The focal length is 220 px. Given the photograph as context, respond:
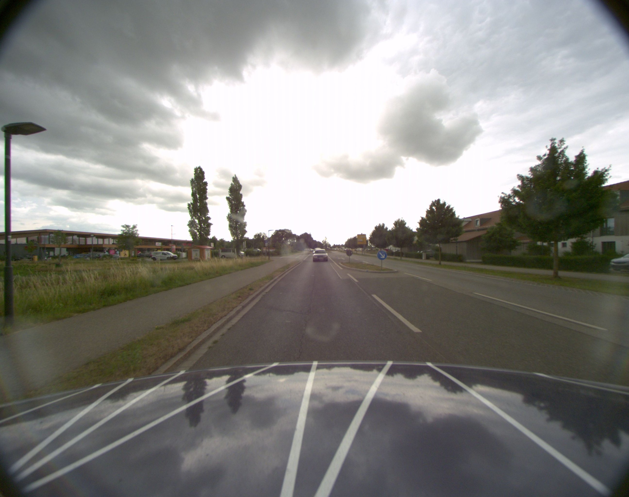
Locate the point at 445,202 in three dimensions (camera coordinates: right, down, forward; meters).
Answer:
(13.90, -5.15, 23.66)

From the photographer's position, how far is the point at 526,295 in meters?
7.20

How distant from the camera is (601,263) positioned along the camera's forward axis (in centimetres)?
1467

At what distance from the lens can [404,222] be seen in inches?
1385

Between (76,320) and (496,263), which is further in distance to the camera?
(496,263)

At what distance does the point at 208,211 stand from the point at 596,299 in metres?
47.6

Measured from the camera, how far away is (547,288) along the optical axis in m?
9.07

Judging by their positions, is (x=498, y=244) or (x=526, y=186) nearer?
(x=526, y=186)

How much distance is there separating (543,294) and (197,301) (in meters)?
11.6

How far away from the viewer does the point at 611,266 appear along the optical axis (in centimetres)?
1593

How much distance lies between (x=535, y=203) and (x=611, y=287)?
15.9ft

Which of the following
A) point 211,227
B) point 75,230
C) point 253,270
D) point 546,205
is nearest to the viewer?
point 546,205

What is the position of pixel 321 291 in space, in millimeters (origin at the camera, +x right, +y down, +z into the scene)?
(220, 1522, 8249)

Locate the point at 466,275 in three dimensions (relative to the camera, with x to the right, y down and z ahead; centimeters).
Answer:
(867, 140, 1269)

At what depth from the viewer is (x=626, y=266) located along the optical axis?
15334 millimetres

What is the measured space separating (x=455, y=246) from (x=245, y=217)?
34.8 metres

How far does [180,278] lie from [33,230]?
272 ft

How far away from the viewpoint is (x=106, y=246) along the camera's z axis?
67.7 m

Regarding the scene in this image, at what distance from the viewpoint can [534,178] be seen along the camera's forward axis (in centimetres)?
1158

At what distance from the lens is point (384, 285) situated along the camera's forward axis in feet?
29.9

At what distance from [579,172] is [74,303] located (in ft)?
69.1

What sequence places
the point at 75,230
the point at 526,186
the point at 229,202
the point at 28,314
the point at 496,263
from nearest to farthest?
the point at 28,314, the point at 526,186, the point at 496,263, the point at 229,202, the point at 75,230

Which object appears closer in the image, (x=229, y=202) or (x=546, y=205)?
(x=546, y=205)
